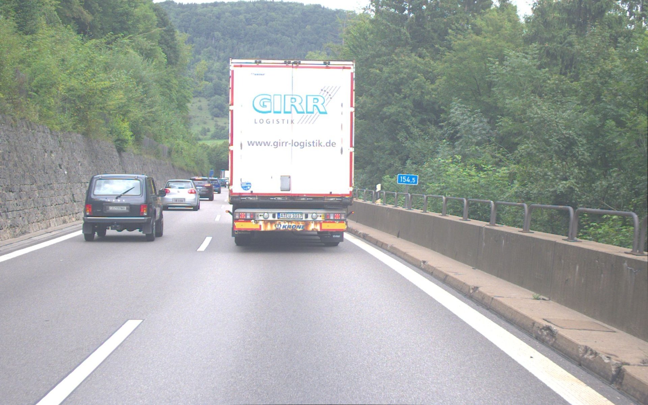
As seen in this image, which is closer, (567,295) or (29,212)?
(567,295)

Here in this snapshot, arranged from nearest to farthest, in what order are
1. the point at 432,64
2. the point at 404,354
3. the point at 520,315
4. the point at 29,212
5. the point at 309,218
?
the point at 404,354 < the point at 520,315 < the point at 309,218 < the point at 29,212 < the point at 432,64

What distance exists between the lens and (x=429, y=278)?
706 inches

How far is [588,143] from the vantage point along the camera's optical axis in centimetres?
3074

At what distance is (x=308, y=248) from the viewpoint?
81.9 ft

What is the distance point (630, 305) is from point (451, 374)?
253 centimetres

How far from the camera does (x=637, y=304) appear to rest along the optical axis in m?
10.7

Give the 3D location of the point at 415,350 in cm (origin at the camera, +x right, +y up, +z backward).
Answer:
(86, -138, -1053)

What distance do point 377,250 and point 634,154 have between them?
9.73m

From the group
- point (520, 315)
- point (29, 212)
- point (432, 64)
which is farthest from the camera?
point (432, 64)

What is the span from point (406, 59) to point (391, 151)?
590 cm

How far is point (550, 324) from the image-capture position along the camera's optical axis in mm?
11198

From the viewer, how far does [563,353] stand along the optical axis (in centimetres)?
1038

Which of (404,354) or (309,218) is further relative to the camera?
(309,218)

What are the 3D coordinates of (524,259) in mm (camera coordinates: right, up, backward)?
(2749, -816, -15692)

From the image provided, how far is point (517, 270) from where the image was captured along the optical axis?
628 inches

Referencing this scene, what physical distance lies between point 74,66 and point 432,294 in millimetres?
31254

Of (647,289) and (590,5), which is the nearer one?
(647,289)

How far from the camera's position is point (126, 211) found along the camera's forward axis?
26.2 m

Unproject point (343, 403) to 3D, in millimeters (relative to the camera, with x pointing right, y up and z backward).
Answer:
(150, -1413, -8030)

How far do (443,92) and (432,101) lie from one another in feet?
3.01

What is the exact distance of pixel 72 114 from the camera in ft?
132

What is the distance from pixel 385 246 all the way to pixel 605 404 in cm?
1770
